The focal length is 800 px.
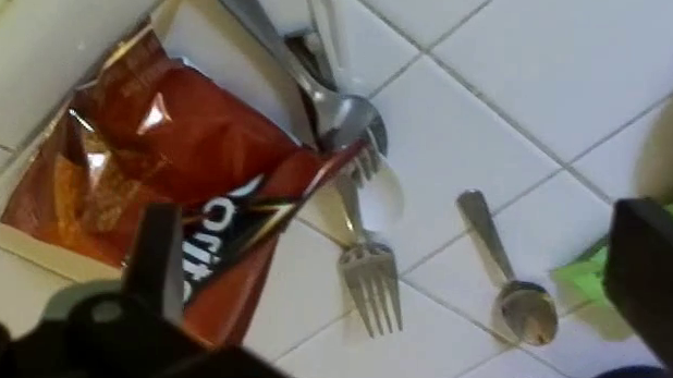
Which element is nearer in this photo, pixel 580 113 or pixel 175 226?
pixel 175 226

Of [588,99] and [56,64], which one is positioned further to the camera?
[588,99]

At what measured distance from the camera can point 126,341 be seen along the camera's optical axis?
0.355 ft

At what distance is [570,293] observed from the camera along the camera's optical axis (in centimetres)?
48.8

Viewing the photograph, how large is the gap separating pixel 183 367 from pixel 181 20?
9.38 inches

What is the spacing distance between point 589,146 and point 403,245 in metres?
0.108

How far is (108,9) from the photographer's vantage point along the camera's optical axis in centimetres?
30.5

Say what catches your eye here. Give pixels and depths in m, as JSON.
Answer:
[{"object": "red chip bag", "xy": [188, 145], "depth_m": 0.319}, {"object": "spoon", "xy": [526, 311], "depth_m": 0.483}, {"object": "fork", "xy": [370, 271], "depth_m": 0.444}]

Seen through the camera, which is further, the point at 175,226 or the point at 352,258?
the point at 352,258

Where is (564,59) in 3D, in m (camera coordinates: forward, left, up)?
(0.365, -0.100, 0.058)

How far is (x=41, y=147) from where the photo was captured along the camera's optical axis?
0.329 m

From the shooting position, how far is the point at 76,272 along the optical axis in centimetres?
42.0

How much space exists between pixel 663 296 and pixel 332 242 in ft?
0.956

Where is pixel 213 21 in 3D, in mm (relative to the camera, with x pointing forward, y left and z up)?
(316, 49, 68)

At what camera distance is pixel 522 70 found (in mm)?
365

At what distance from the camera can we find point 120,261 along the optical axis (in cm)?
33.3

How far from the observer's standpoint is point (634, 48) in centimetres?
36.5

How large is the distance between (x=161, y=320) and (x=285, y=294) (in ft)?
1.146
